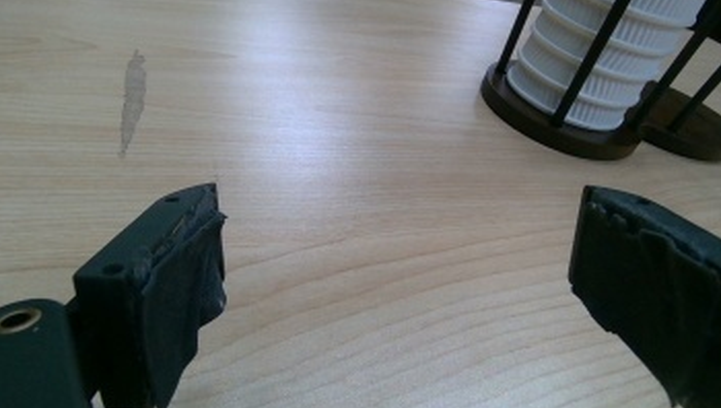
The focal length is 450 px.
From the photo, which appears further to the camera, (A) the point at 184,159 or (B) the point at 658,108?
(B) the point at 658,108

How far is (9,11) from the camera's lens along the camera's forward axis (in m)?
0.237

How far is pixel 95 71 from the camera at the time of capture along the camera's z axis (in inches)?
8.47

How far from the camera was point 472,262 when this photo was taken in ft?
0.586

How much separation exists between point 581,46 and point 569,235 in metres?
0.114

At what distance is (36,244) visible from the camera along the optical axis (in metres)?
0.137

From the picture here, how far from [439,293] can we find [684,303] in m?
0.097

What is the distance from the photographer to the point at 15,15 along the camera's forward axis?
0.774 feet

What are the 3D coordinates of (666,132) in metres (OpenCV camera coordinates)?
(0.205, -0.048, 0.301)

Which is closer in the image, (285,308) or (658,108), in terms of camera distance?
(285,308)

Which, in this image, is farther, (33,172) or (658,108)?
(658,108)

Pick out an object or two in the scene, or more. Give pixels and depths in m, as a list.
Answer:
- pale scuff [130,99]: 0.204 m

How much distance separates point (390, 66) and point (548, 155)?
0.385ft

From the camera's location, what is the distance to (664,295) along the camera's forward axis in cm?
7.4

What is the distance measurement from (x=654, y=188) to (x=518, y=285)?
14.6 centimetres

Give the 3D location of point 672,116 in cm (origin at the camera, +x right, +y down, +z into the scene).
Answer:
(22.7, -6.4, 32.7)

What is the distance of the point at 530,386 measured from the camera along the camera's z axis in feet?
0.468

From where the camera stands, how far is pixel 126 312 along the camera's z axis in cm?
6.4
